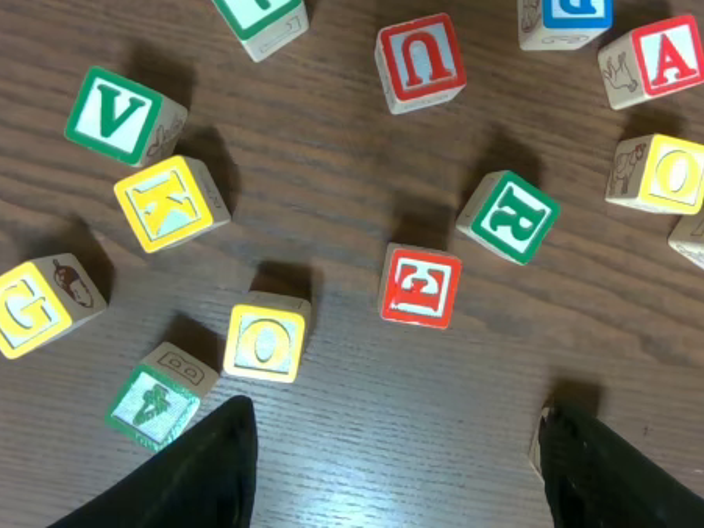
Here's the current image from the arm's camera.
Which way the yellow block seen at x=14, y=303 moves to reach the green cube seen at x=508, y=216, left or right in the image: right.
Left/right direction to push the red-faced cube seen at x=417, y=52 to the yellow block seen at x=14, y=303: left.
the on-screen vertical direction for getting the red-faced cube seen at x=417, y=52 to the green cube seen at x=508, y=216 is down
In this shot, the vertical image direction of the yellow block seen at x=14, y=303 with respect to the red-faced cube seen at x=417, y=52 is down.
